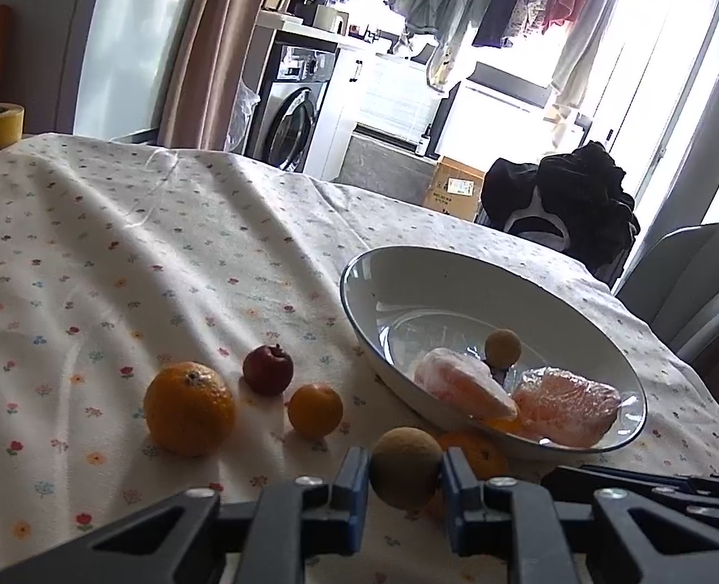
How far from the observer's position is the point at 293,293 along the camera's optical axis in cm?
33.8

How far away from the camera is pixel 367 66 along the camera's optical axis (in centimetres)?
250.7

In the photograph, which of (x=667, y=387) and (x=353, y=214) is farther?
(x=353, y=214)

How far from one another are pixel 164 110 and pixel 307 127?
1008mm

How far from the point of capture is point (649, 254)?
1120 mm

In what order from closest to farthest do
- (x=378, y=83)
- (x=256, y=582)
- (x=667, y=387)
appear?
(x=256, y=582)
(x=667, y=387)
(x=378, y=83)

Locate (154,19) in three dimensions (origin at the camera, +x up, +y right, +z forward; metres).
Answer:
(0.621, -0.472, 0.949)

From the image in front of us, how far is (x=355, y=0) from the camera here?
2520mm

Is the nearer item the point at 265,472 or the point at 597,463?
the point at 265,472

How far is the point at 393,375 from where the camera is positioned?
0.233m

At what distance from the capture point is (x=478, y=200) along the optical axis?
2.477 metres

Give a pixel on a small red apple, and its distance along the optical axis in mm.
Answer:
(267,369), 239 mm

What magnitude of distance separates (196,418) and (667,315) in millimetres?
1140

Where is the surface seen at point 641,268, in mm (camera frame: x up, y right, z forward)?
(71, 707, 1131)

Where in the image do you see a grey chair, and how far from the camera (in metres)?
(711, 288), 0.918 metres

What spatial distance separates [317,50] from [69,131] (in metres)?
1.267

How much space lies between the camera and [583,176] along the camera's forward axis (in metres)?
1.228

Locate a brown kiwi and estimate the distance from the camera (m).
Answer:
(407, 469), 0.129 m

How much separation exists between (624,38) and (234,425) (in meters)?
2.357

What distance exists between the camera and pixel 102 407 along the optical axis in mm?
202

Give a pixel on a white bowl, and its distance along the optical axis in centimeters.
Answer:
(414, 275), 35.8 centimeters
